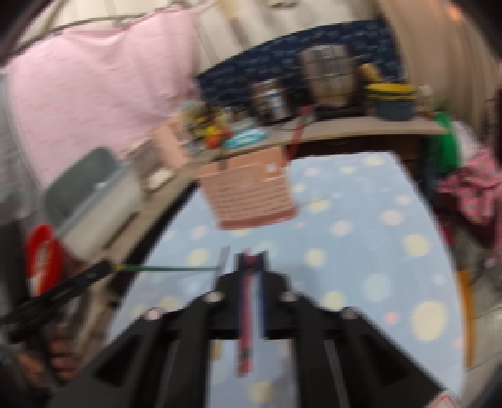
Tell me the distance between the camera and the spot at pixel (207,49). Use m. 1.094
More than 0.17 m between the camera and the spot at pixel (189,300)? Yes
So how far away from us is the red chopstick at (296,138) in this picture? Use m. 0.339
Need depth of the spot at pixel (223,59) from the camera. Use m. 1.132
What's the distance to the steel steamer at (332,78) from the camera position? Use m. 0.670
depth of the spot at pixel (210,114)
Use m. 1.235
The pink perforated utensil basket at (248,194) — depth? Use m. 0.392
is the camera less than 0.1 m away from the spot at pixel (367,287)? No
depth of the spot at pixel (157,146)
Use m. 0.824
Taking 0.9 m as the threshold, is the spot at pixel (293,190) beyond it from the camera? No
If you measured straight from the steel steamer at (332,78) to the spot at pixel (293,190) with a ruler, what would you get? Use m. 0.624
